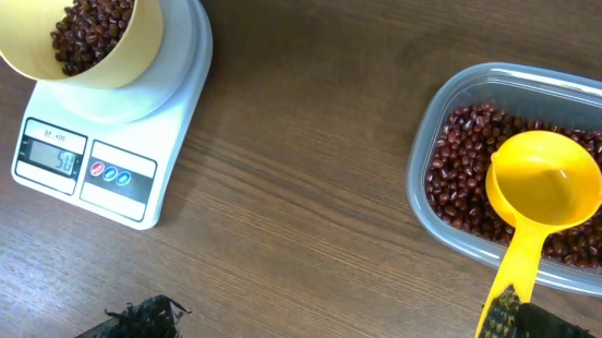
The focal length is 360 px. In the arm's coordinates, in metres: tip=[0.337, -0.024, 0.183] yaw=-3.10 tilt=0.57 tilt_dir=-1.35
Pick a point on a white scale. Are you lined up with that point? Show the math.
White scale: pixel (100, 135)
Spot straight below the gripper: (375, 264)
Offset right in the picture ≈ -0.239 m
Offset up in the picture ≈ 0.109 m
Picture right, in the arm's axes = (cos(yaw), sin(yaw)) = (cos(-3.10), sin(-3.10)) = (-0.999, -0.042)
Picture up, in the arm's axes = (-sin(yaw), cos(yaw)) = (0.042, -0.999)
Move = offset right × picture right + offset up × picture up = -0.239 × (-0.999, -0.042) + 0.109 × (0.042, -0.999) = (0.243, -0.099) m
New position = tip + move = (0.337, -0.024) + (0.243, -0.099) = (0.580, -0.123) m
Distance to move = √(0.243² + (-0.099)²) = 0.262 m
Lined up (within 0.02 m)? 0.262 ≥ 0.02, so no
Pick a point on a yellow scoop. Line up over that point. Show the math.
Yellow scoop: pixel (546, 195)
Spot straight below the gripper: (375, 264)
Offset right in the picture ≈ 0.114 m
Offset up in the picture ≈ 0.048 m
Picture right, in the arm's axes = (cos(yaw), sin(yaw)) = (cos(-3.10), sin(-3.10)) = (-0.999, -0.042)
Picture up, in the arm's axes = (-sin(yaw), cos(yaw)) = (0.042, -0.999)
Move = offset right × picture right + offset up × picture up = 0.114 × (-0.999, -0.042) + 0.048 × (0.042, -0.999) = (-0.112, -0.053) m
New position = tip + move = (0.337, -0.024) + (-0.112, -0.053) = (0.225, -0.077) m
Distance to move = √((-0.112)² + (-0.053)²) = 0.124 m
Already lined up (within 0.02 m)? 0.124 ≥ 0.02, so no
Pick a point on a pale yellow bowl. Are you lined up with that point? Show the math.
Pale yellow bowl: pixel (33, 11)
Spot straight below the gripper: (375, 264)
Offset right in the picture ≈ -0.270 m
Offset up in the picture ≈ 0.200 m
Picture right, in the arm's axes = (cos(yaw), sin(yaw)) = (cos(-3.10), sin(-3.10)) = (-0.999, -0.042)
Picture up, in the arm's axes = (-sin(yaw), cos(yaw)) = (0.042, -0.999)
Move = offset right × picture right + offset up × picture up = -0.270 × (-0.999, -0.042) + 0.200 × (0.042, -0.999) = (0.278, -0.188) m
New position = tip + move = (0.337, -0.024) + (0.278, -0.188) = (0.615, -0.212) m
Distance to move = √(0.278² + (-0.188)²) = 0.336 m
Lined up (within 0.02 m)? 0.336 ≥ 0.02, so no
